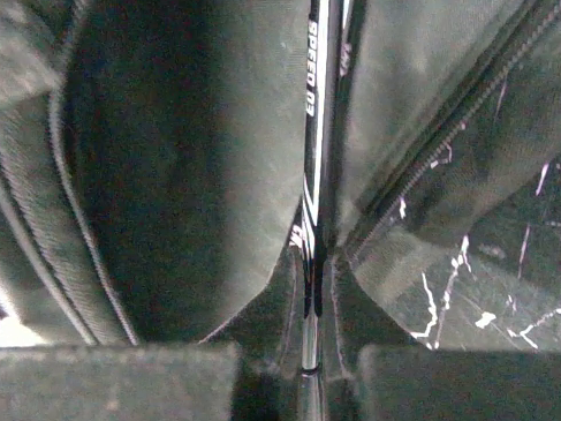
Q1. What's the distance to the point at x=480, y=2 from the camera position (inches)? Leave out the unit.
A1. 4.3

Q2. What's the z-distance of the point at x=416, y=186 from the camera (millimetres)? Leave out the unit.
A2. 149

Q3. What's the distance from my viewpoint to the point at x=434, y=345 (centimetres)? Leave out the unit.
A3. 18.2

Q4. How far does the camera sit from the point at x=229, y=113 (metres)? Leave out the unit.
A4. 0.186

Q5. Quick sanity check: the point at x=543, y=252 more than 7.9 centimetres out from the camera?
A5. yes

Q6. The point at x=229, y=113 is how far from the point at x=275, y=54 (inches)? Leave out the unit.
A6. 1.4

